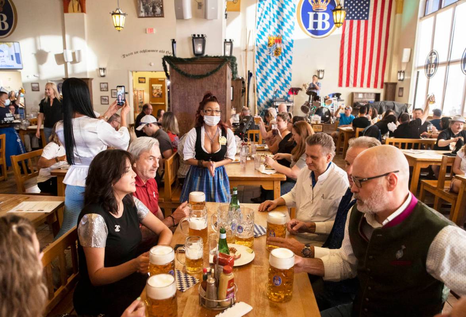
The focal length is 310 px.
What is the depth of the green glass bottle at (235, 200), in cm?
212.9
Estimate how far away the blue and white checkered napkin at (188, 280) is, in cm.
140.3
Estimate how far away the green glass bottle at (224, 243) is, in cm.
151.3
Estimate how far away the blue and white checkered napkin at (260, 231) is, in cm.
191.5
